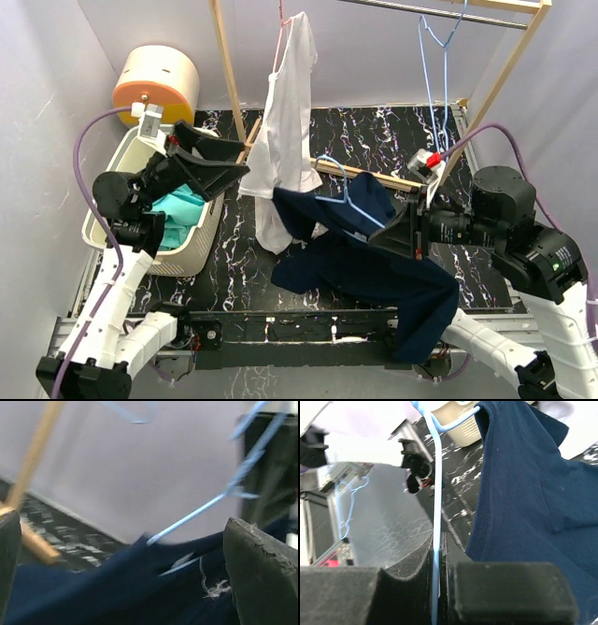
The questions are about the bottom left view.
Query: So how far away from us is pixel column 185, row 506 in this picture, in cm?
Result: Its depth is about 90.3 centimetres.
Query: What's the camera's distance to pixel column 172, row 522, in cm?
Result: Pixel column 172, row 522 sits about 92.9 centimetres away.
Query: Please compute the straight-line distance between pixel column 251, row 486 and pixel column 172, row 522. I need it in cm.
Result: The distance is about 54.8 centimetres.
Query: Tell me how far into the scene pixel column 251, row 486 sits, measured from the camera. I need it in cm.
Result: The depth is 38.6 centimetres.
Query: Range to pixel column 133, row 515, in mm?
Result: Estimated at 933 millimetres.
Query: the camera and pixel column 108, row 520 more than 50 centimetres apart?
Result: yes
